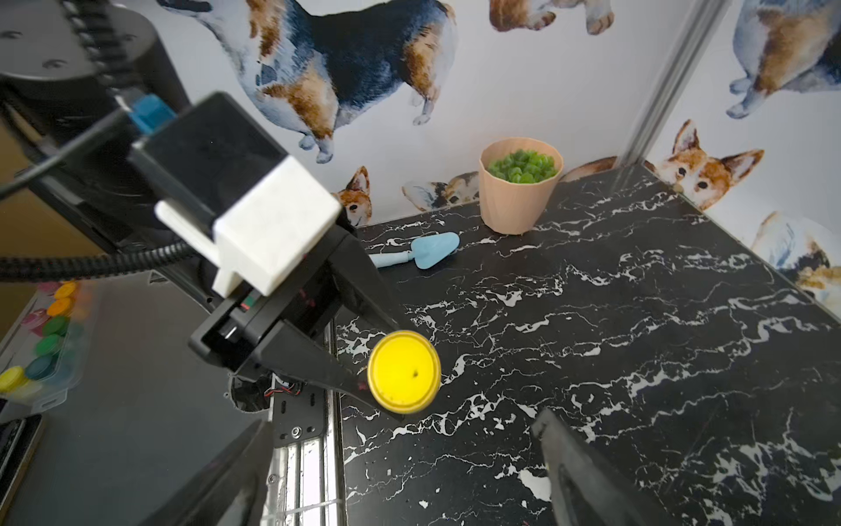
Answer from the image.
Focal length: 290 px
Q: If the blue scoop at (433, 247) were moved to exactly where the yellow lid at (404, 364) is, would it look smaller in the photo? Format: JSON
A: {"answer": "no"}
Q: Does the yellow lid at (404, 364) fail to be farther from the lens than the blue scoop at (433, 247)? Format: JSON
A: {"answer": "yes"}
